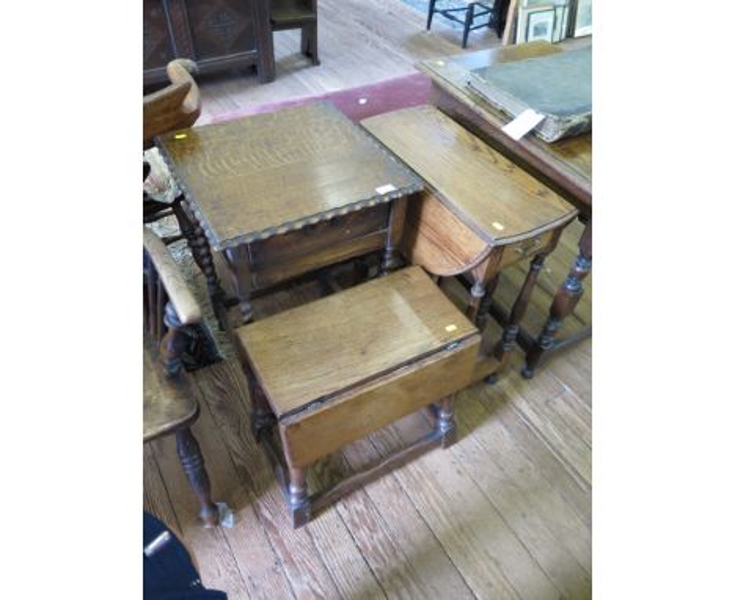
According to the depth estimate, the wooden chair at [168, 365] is 5 ft from the camera.
